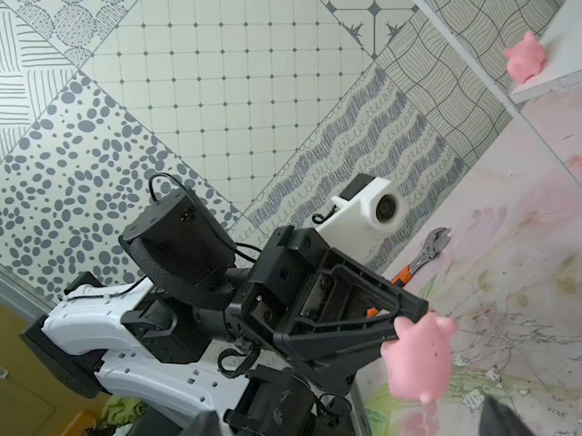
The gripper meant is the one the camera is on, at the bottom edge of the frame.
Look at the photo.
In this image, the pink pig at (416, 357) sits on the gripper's right.
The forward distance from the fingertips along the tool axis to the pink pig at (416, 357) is 80 mm.
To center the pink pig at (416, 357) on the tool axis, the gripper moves 31 mm to the right and 63 mm down.
